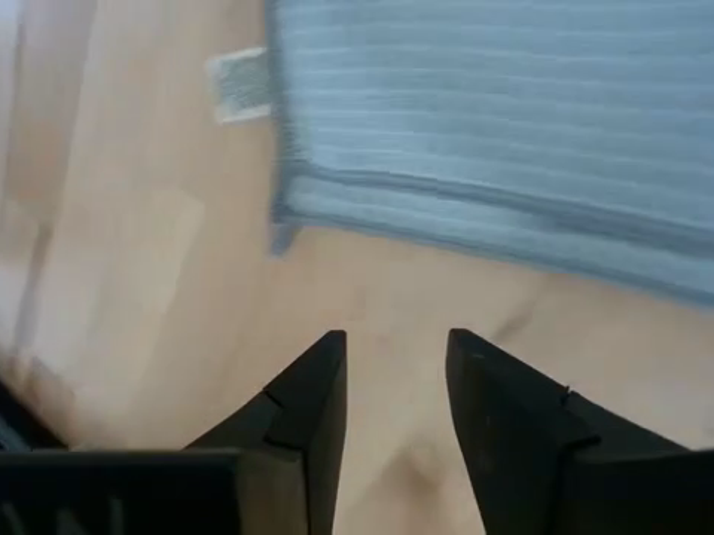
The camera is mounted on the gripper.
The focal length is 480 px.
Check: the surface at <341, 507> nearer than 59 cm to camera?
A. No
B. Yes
B
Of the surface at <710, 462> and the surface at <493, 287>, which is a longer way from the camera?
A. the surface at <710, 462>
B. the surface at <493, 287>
B
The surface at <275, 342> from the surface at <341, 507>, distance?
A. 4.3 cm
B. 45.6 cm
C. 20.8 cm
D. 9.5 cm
D
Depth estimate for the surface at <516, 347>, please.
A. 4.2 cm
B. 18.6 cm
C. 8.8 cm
B
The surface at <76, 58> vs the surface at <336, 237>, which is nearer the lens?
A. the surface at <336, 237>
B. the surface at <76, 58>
A
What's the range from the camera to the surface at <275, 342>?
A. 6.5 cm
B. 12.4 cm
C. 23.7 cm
C
